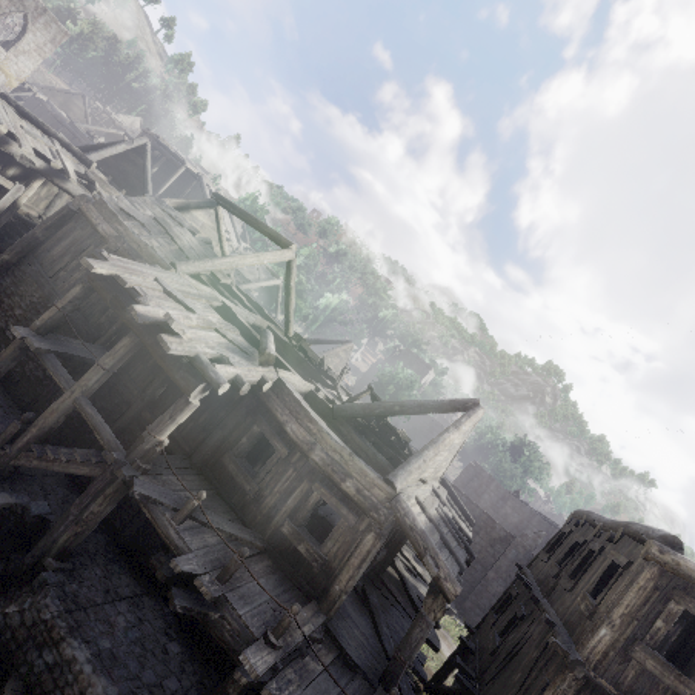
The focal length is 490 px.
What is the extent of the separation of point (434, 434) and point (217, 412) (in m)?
47.3

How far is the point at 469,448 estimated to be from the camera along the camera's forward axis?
6468 cm

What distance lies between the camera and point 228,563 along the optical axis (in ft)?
33.6

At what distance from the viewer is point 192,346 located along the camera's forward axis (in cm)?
1155

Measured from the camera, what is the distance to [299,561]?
39.8 feet

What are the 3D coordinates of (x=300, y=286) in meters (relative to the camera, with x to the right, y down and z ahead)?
(-4.74, -6.58, 52.44)

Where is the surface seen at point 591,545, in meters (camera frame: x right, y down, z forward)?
(6.62, 5.29, 13.12)

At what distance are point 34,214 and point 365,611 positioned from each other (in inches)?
887

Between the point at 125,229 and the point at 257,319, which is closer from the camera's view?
the point at 125,229

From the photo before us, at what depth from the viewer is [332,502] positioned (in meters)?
12.1

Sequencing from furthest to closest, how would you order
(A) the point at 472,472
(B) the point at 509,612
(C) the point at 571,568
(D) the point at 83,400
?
(A) the point at 472,472 > (B) the point at 509,612 > (C) the point at 571,568 > (D) the point at 83,400

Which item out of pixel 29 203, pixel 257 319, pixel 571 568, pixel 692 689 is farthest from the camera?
pixel 29 203

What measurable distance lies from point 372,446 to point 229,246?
39.4m

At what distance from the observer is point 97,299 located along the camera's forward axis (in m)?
15.8

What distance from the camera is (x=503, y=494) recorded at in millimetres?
48954

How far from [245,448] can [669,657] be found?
35.4 ft

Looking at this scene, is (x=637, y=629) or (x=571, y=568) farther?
(x=571, y=568)

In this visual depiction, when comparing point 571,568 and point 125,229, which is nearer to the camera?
point 571,568

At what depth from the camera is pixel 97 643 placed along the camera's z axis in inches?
410

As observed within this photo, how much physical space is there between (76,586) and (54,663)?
1675mm

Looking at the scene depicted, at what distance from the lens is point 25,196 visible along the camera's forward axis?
69.3ft

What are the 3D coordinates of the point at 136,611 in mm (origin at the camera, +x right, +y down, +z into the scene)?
(-4622, 5813, 11877)

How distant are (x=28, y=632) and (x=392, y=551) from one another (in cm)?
945
